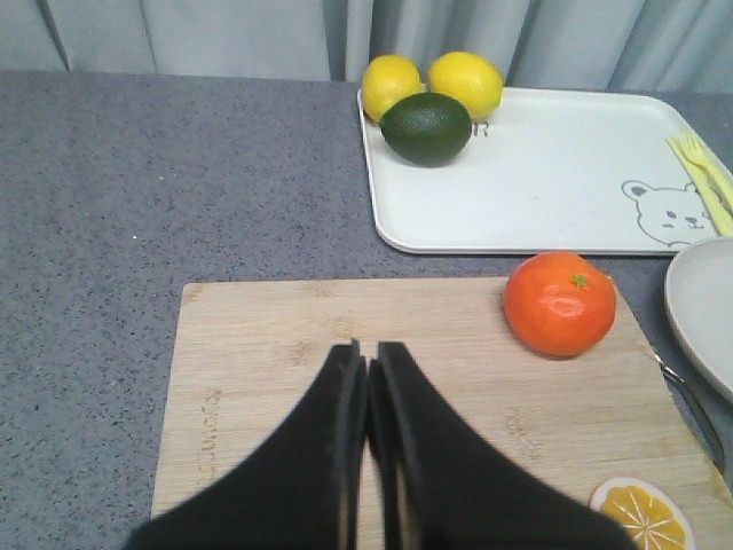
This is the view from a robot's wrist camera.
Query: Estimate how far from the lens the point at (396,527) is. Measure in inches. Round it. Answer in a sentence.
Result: Seen from the camera, the point at (396,527) lies at a depth of 3 in.
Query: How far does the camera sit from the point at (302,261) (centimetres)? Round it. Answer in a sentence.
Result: The z-distance from the camera to the point at (302,261) is 45 cm.
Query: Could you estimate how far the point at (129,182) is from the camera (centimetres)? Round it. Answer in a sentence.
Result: The point at (129,182) appears at a camera distance of 49 cm.
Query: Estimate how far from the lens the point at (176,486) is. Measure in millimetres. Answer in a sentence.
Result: The z-distance from the camera to the point at (176,486) is 302 mm.
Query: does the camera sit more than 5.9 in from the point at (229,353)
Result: Yes.
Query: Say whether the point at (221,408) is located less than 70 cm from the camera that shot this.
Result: Yes.
